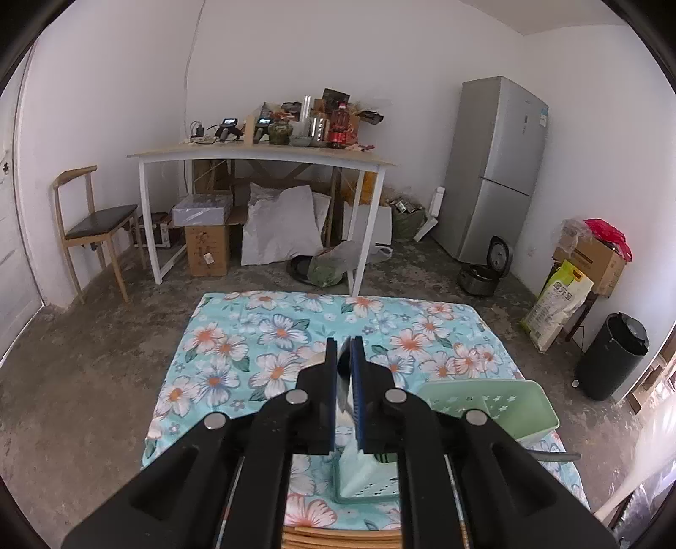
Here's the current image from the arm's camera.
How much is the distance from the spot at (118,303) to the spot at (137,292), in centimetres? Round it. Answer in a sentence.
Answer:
Measured point to point, the spot at (118,303) and the spot at (137,292) are 13 centimetres apart.
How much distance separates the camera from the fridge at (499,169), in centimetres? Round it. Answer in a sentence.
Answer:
The camera is separated from the fridge at (499,169) by 154 centimetres.
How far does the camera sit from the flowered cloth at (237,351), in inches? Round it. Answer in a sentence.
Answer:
Measured from the camera, the flowered cloth at (237,351) is 13 inches away.
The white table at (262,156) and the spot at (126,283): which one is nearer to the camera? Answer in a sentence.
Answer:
When the white table at (262,156) and the spot at (126,283) are compared by distance to the camera, the closer is the white table at (262,156).
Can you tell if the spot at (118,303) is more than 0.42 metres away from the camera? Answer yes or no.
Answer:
Yes
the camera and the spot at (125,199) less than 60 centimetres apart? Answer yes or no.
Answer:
No
